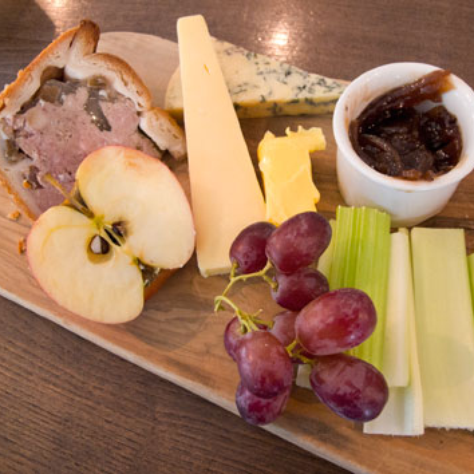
Question: How wide is the white ceramic ramekin, so I know how far to open the claw? Tell me briefly.
Answer: The white ceramic ramekin has a width of 65 mm.

Question: Any idea how wide the pale cheese slice at (213, 151) is? Tell me briefly.
Answer: For the pale cheese slice at (213, 151), the width is 27 mm.

Question: wondering how long the blue cheese wedge is
Tell me briefly.
Answer: The estimated length of the blue cheese wedge is 85 mm.

Question: To grasp the bunch of red grape, what opening width is needed? Tell me briefly.
Answer: Side to side, the width of the bunch of red grape is about 74 mm.

